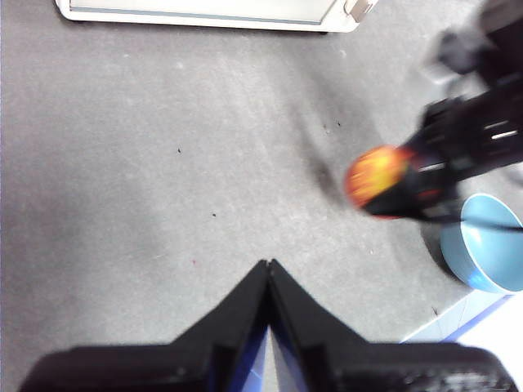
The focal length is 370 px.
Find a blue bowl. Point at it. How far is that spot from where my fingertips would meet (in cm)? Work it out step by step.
Where the fingertips would meet: at (270, 285), depth ≈ 12.3 cm
Blue bowl: at (484, 256), depth ≈ 47.7 cm
Forward = object depth − fingertip depth = 47.7 − 12.3 = 35.4 cm
Right of the fingertips ≈ 27.6 cm
Down from the fingertips ≈ 4.8 cm
Distance = √(forward² + right² + down²) = √(35.4² + 27.6² + 4.8²) = 45.1 cm
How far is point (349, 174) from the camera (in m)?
0.37
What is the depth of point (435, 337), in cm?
40.8
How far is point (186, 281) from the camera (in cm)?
31.7
